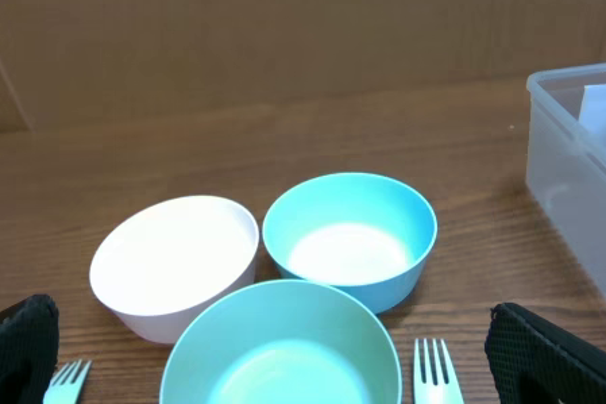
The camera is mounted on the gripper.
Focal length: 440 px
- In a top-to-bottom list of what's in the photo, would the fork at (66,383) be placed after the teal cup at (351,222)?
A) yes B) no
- A
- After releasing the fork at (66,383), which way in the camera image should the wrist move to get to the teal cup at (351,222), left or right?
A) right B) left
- A
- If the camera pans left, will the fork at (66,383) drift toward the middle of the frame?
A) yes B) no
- A
